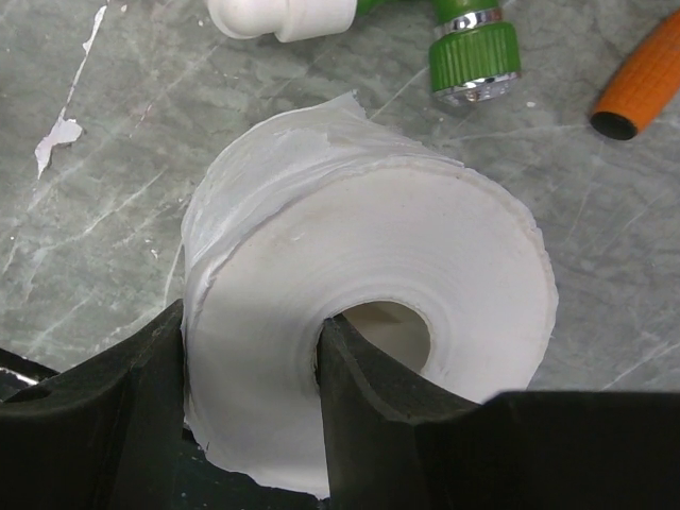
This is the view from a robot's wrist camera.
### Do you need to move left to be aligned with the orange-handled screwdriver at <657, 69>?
nope

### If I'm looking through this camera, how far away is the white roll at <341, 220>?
about 11.4 cm

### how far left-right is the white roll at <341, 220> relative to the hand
right 2.3 cm

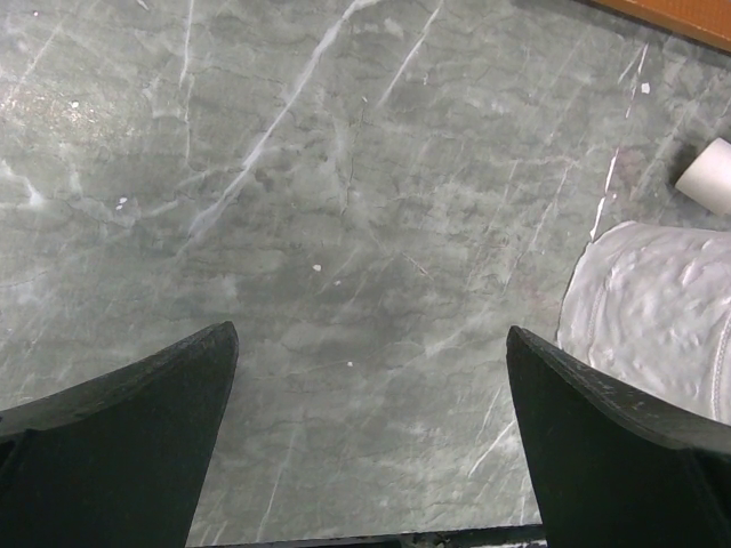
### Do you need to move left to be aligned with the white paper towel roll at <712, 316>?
nope

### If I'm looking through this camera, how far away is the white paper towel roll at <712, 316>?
about 20.0 cm

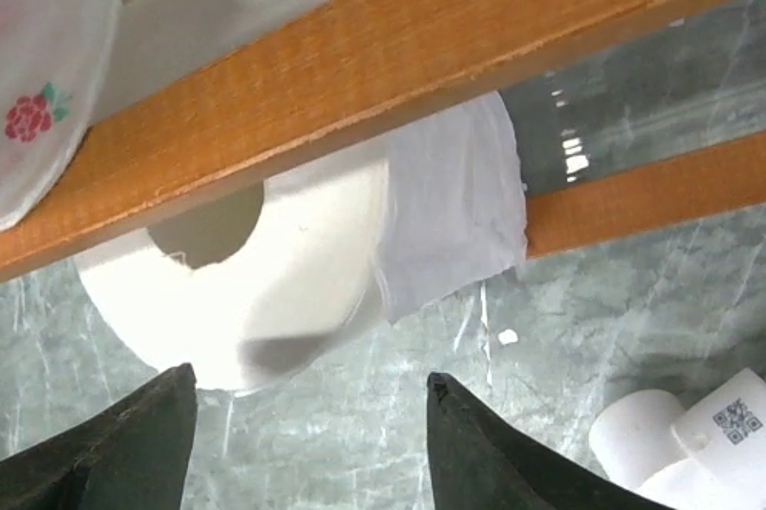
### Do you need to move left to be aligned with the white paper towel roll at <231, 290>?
yep

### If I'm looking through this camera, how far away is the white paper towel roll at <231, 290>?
about 15.8 cm

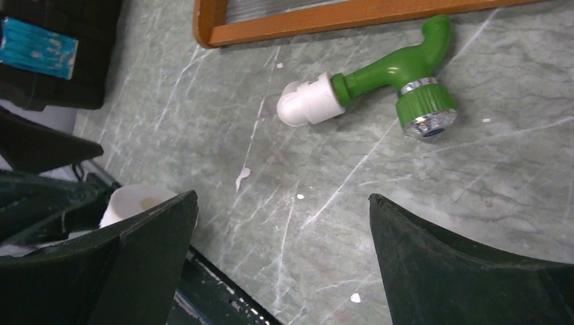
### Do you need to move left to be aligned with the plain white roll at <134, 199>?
yep

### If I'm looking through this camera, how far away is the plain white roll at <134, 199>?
about 36.9 cm

